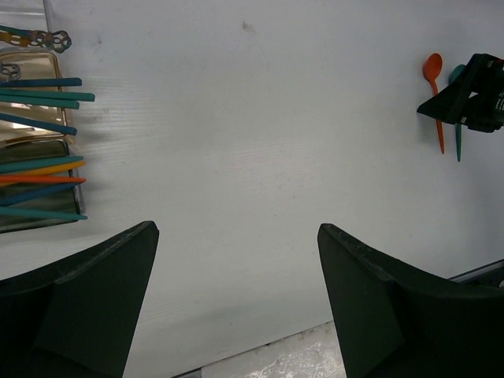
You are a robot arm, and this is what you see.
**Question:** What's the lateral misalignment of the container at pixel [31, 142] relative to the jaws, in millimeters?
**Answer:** Left: 195 mm.

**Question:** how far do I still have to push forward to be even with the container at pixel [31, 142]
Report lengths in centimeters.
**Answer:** 13.1 cm.

